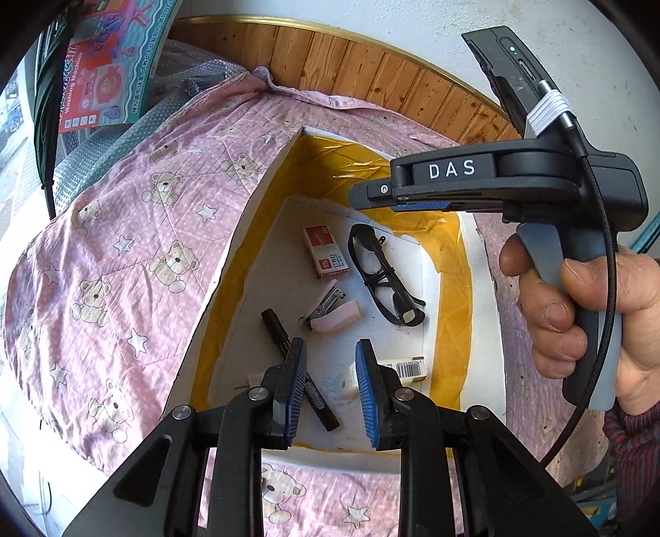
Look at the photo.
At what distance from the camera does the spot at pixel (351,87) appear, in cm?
52.2cm.
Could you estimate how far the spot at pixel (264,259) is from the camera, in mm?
288mm.
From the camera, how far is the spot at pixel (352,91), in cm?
53.1cm.
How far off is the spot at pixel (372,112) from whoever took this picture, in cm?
55.3cm.
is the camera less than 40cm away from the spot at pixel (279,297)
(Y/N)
Y.
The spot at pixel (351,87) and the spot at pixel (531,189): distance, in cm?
65.3cm.
